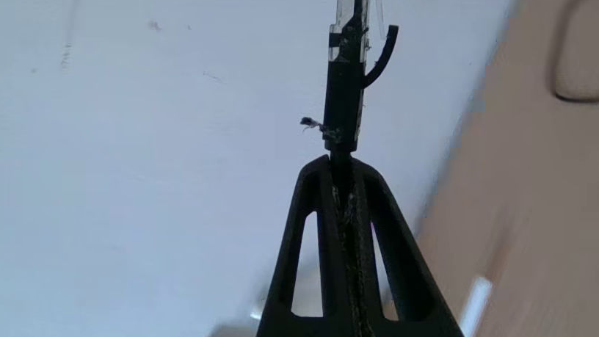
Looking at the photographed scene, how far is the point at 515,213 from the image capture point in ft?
1.38

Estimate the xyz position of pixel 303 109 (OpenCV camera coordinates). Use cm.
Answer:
(0.5, -5.4, 44.3)

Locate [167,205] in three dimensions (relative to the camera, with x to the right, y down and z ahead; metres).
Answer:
(-0.112, 0.031, 0.409)

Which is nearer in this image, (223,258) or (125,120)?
(125,120)

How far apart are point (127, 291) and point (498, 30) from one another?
45.5 centimetres

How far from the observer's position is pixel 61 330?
0.39 m

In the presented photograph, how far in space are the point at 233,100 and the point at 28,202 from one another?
0.18 m

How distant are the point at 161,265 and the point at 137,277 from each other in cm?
2.3

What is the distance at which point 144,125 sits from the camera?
391 millimetres

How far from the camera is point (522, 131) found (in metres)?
0.44

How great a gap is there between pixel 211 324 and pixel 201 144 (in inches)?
6.77

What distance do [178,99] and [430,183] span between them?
27.7 cm

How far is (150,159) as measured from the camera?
39.7 centimetres

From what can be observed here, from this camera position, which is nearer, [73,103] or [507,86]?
[73,103]

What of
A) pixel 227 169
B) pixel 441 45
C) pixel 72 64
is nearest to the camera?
pixel 72 64

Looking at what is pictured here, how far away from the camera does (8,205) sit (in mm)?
362

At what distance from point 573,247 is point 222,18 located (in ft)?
1.10

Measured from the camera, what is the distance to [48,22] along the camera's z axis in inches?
13.88

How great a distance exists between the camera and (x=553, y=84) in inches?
16.97

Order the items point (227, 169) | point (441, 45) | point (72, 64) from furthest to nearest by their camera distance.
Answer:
point (441, 45) > point (227, 169) > point (72, 64)

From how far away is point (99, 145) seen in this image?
380 millimetres

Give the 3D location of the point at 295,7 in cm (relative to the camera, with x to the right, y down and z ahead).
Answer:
(-0.2, -14.0, 42.4)
